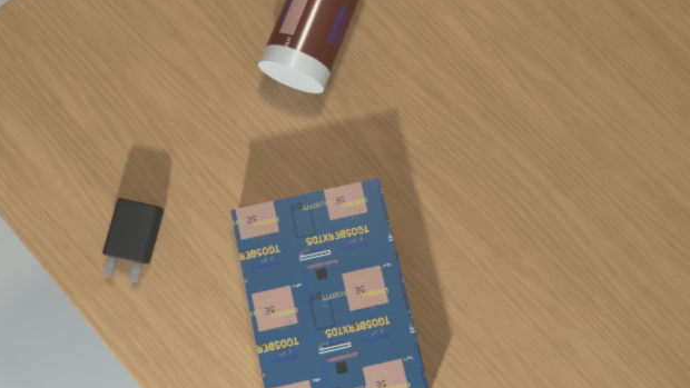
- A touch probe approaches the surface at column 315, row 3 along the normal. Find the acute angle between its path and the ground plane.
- Approximately 89 deg
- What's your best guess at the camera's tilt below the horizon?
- Approximately 82 deg
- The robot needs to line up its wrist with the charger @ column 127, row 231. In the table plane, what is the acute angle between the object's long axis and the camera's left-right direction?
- Approximately 78 deg
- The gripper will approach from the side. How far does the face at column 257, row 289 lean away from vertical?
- Approximately 90 deg
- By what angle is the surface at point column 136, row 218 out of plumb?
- Approximately 90 deg
